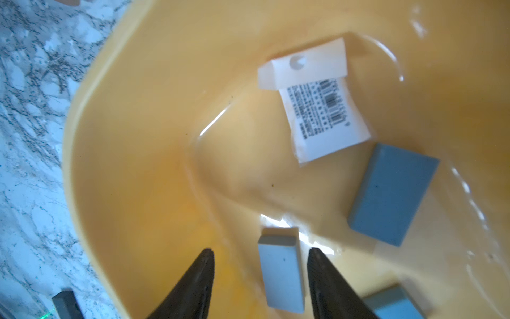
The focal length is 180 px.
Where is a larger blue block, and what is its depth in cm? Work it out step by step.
Location: (392, 193)
Endpoints: (375, 238), (408, 150)
Span in the image = sqrt((408 - 375)^2 + (238 - 150)^2) = 94 px
Physical span ≈ 4.3 cm
Depth = focal length * physical span / span in the image = 180 * 4.3 / 94 = 8.2 cm
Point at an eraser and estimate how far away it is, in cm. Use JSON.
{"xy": [282, 271], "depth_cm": 11.1}
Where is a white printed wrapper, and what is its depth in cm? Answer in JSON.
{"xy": [323, 116], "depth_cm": 8.7}
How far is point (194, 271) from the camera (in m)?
0.077
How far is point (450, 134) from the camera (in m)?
0.083
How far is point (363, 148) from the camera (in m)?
0.094
